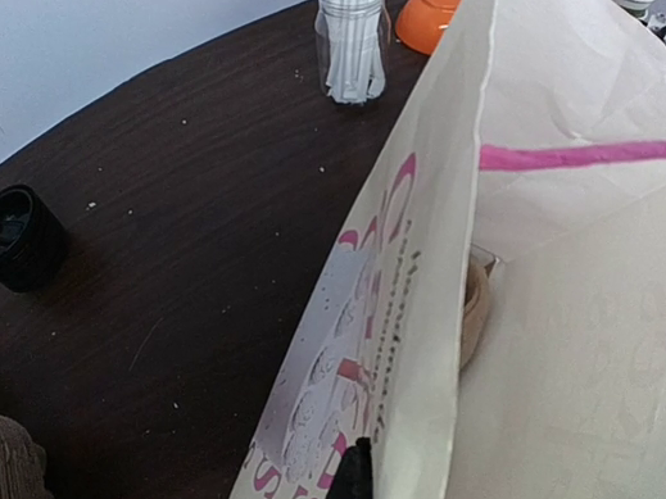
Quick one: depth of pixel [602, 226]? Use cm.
20.0 centimetres
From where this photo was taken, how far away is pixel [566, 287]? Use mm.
223 millimetres
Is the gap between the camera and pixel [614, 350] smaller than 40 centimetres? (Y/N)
Y
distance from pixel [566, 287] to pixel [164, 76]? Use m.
0.515 metres
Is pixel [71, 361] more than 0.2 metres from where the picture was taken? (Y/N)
Y
